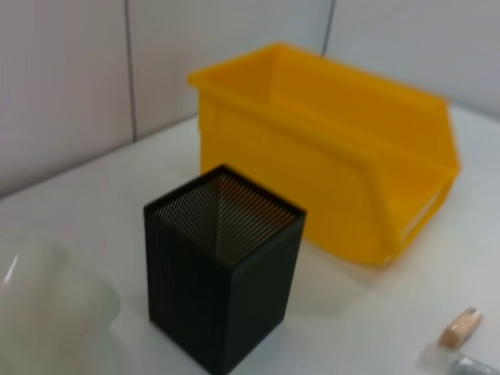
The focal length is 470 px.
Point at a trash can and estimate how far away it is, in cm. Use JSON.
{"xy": [328, 164], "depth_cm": 36.7}
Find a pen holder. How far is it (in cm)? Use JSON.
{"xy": [222, 289], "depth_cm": 26.1}
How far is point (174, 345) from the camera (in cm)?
33.0
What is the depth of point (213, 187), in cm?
32.7
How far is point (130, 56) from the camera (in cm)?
47.8
